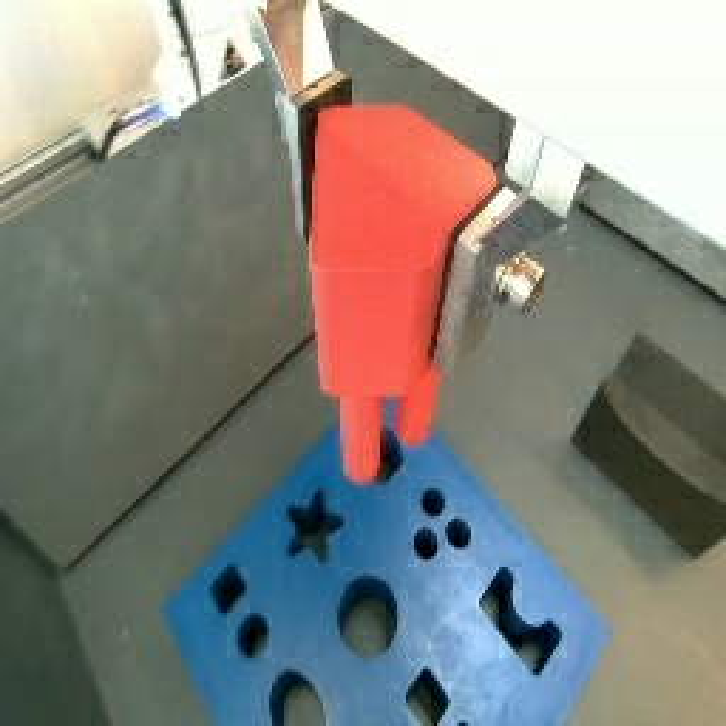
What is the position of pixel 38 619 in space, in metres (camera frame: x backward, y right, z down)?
(-0.344, -0.247, 0.149)

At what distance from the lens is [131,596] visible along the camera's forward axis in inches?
15.10

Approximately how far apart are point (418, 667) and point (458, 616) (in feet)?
0.128

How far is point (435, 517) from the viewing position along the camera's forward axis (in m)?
0.350

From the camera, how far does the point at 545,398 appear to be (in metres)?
0.452

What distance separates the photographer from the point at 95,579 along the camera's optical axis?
1.285 ft

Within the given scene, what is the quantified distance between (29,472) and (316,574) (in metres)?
0.249

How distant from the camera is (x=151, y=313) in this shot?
40.4cm

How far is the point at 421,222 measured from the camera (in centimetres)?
11.2

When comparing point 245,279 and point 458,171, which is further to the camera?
point 245,279

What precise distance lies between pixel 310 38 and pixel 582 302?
1.530 feet

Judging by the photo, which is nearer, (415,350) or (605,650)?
(415,350)

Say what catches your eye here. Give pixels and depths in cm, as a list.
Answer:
- counter [160, 313]: 40.8 cm
- blue block [384, 611]: 36.6 cm
- dark grey curved block [659, 443]: 36.0 cm

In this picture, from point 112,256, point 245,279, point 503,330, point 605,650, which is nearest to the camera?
point 605,650

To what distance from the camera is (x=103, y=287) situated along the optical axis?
1.237 feet

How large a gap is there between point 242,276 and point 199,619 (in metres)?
0.243

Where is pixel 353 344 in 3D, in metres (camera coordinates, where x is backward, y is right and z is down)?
(-0.123, 0.000, -0.004)

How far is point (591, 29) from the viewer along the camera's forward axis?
0.067 metres
